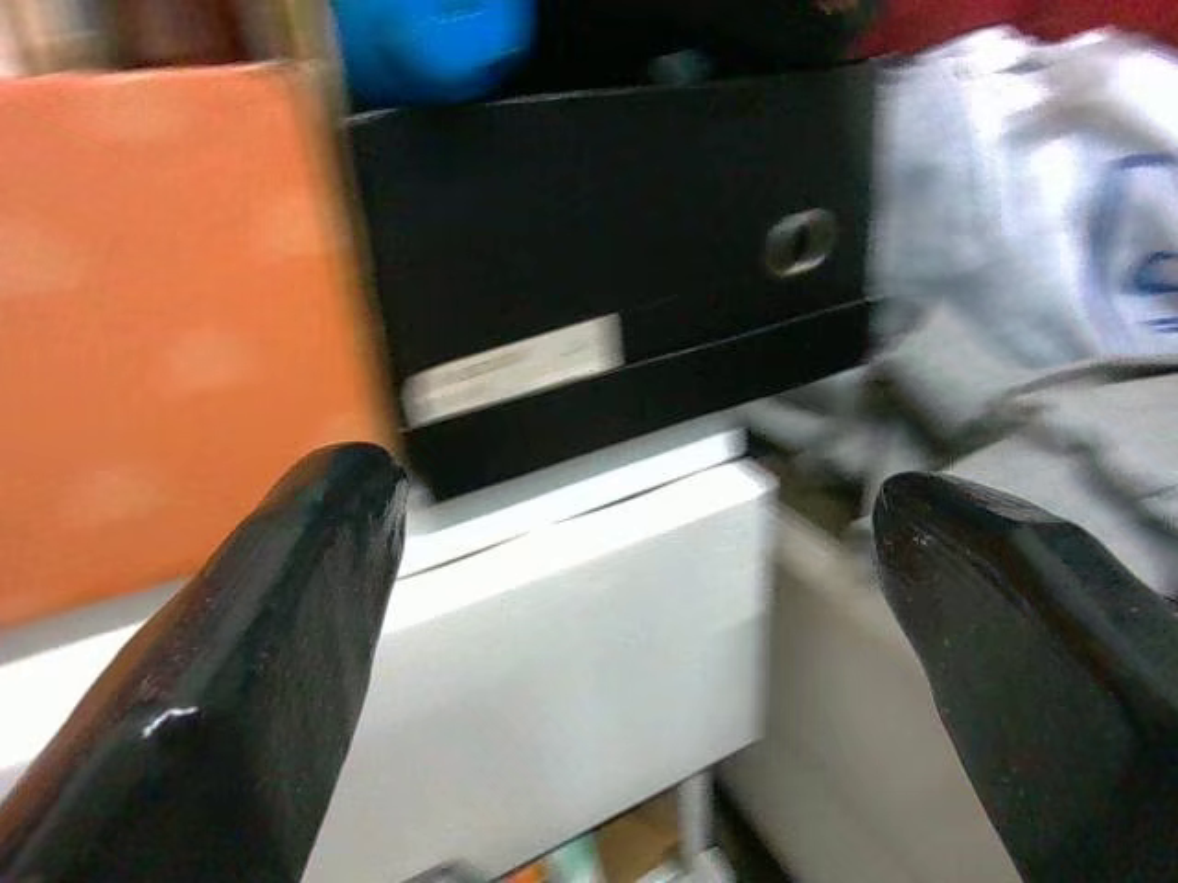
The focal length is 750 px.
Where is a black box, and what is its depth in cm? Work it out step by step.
Pixel: (676, 230)
Edges: (610, 91), (644, 430)
Apparent size = sqrt((644 - 610)^2 + (430 - 91)^2) = 341 px
True size: about 11.9 cm
Distance = focal length * true size / apparent size = 750 * 11.9 / 341 = 26.2 cm
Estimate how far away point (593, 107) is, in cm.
22.3
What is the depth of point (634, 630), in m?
0.313
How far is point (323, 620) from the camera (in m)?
0.070
